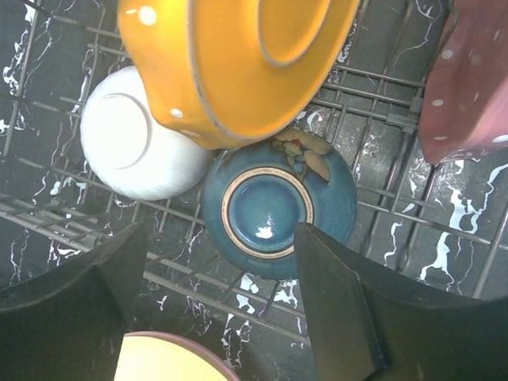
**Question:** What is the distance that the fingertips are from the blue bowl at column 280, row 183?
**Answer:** 9.5 cm.

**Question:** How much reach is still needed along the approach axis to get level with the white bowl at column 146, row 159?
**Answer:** 10.8 cm.

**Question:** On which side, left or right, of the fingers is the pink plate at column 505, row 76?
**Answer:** Right.

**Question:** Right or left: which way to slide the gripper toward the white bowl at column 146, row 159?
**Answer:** Left.

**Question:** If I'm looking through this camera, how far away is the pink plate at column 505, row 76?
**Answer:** 12.4 cm.

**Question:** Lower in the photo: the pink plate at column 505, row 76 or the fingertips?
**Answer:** The fingertips.

